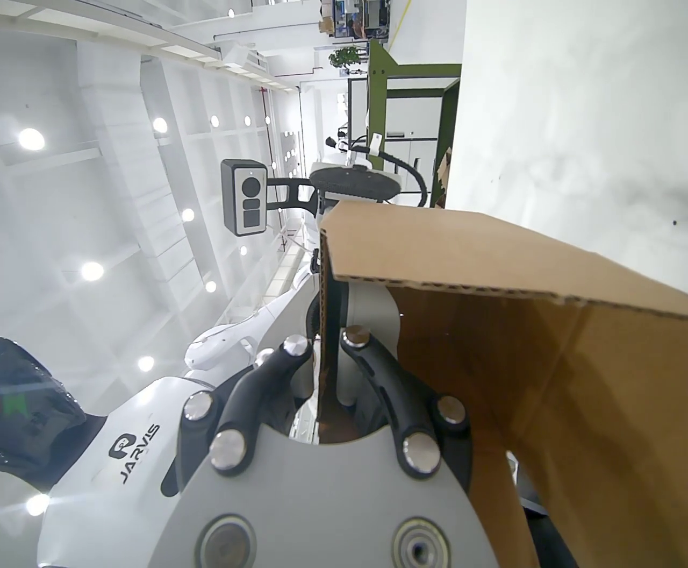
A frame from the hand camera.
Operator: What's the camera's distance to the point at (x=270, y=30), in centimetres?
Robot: About 395.7 centimetres.
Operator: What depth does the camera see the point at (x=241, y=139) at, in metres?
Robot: About 5.283 metres.
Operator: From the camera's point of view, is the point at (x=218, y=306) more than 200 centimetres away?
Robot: Yes.
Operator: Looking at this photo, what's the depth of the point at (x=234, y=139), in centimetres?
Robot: About 509.0 centimetres.
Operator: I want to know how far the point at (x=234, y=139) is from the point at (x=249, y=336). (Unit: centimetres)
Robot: About 565.3 centimetres.
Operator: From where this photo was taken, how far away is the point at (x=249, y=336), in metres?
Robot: About 0.539 metres.
